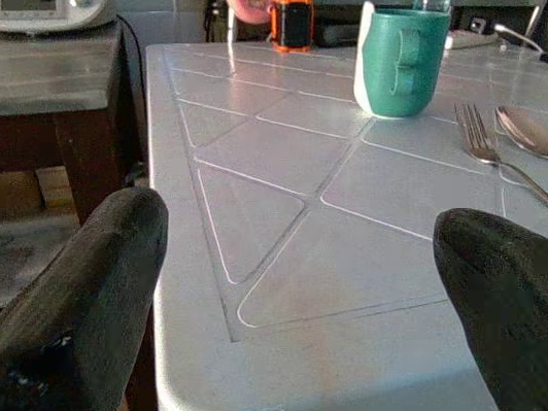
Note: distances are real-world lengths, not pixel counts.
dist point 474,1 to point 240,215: 89.3 cm
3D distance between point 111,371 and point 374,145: 30.0 cm
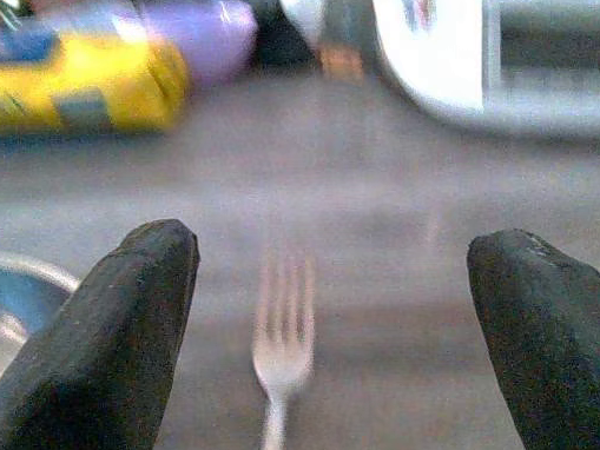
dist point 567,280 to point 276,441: 11.4 cm
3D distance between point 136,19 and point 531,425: 52.6 cm
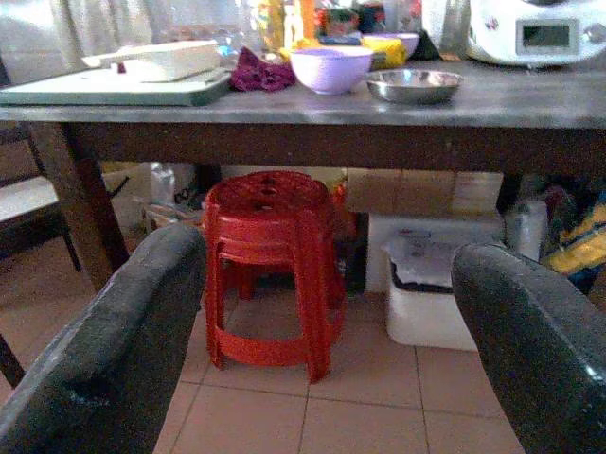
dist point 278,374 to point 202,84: 74.4 cm
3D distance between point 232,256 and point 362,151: 40.0 cm
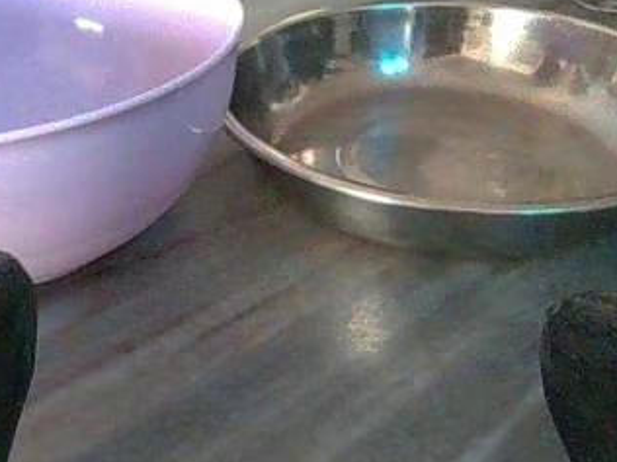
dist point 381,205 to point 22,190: 9.0 cm
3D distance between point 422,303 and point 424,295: 0.4 cm
